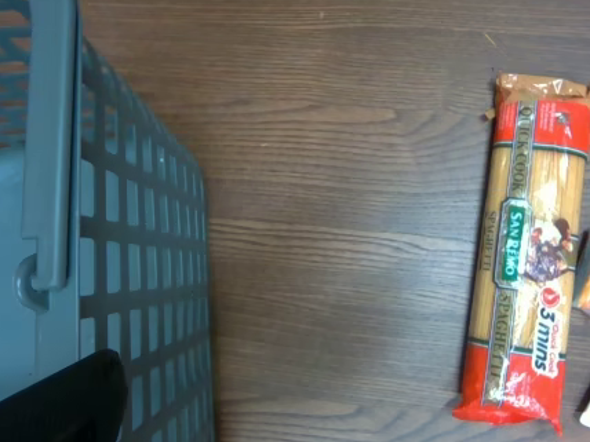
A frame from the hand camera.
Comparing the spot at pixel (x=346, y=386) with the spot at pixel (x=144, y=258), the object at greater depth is the spot at pixel (x=346, y=386).
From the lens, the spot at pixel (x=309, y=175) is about 44.4 centimeters away.
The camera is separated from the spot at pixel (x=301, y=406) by 42.1 centimeters.
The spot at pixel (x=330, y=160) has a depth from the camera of 44.2 centimeters.
